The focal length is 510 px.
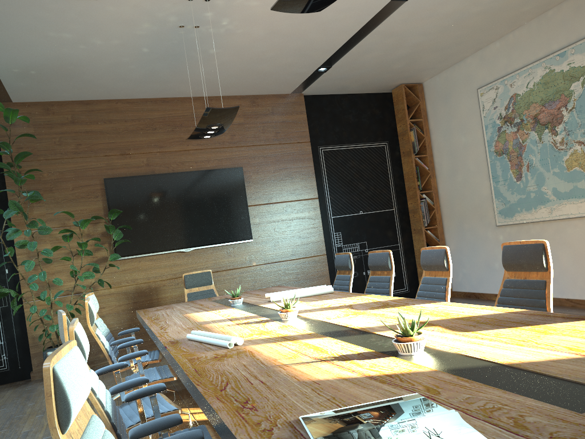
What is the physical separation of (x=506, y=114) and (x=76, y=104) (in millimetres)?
6011

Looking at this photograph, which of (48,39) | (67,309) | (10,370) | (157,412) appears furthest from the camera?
(10,370)

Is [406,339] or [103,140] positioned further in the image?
[103,140]

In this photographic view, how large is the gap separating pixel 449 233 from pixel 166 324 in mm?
5784

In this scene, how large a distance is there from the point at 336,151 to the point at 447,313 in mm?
5976

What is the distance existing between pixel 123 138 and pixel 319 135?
3132 millimetres

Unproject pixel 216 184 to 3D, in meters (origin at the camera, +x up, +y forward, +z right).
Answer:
(0.89, 7.66, -1.15)

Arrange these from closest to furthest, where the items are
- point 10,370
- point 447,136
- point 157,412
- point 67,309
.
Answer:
1. point 157,412
2. point 67,309
3. point 10,370
4. point 447,136

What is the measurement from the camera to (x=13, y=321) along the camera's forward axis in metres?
6.78

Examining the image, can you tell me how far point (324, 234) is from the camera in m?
8.44

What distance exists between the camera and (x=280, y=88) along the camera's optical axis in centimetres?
787

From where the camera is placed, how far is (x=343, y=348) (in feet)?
7.91

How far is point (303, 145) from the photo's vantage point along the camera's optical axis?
8.26 metres

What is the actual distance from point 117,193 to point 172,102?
1.61 meters

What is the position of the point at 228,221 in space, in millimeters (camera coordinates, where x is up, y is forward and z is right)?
(325, 7698, -969)

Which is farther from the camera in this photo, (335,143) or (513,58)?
(335,143)

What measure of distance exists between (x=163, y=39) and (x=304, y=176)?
3.36m

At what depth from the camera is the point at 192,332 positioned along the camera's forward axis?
10.9 feet

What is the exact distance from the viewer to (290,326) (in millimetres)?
3274

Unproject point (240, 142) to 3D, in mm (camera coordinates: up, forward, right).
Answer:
(1563, 7892, -806)

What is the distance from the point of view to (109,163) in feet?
23.6

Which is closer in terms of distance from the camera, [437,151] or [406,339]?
[406,339]

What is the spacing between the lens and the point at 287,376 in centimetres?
205
